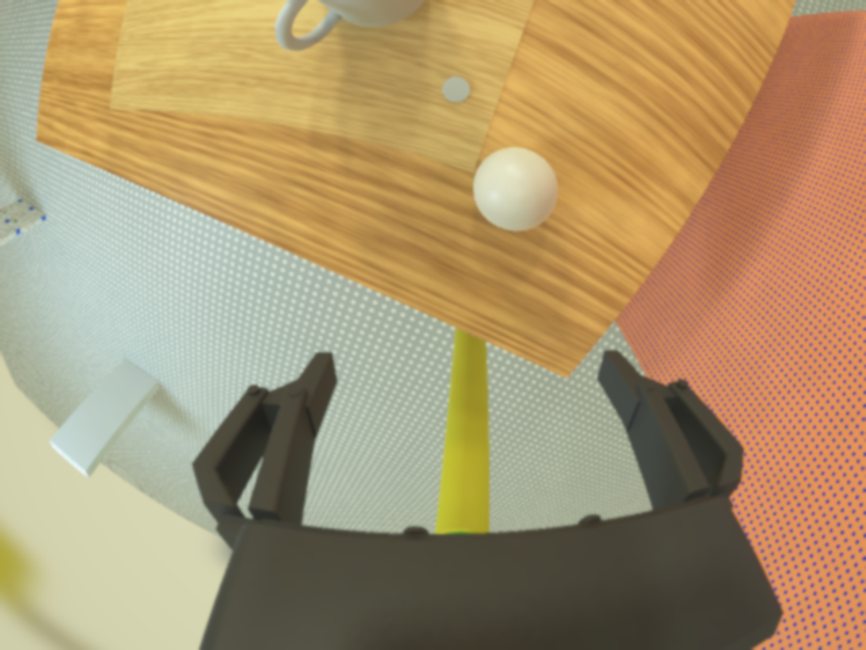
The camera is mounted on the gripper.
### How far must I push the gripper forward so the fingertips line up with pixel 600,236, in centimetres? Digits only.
15.5

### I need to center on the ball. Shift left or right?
right

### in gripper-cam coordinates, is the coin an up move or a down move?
up

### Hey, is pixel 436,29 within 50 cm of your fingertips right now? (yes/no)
Yes.

